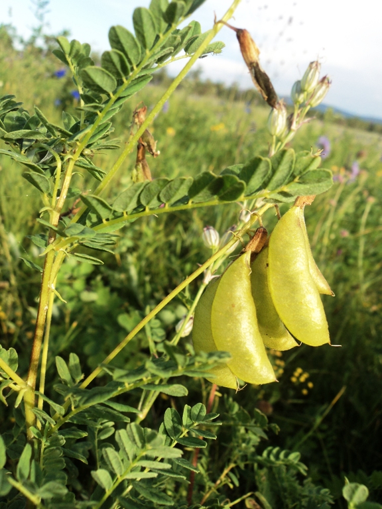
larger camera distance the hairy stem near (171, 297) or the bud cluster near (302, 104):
The bud cluster
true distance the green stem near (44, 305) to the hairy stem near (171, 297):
2.5 cm
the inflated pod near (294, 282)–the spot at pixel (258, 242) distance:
1.1 cm
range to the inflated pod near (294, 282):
11.3 cm
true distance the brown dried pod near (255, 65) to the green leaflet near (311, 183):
3.6 cm
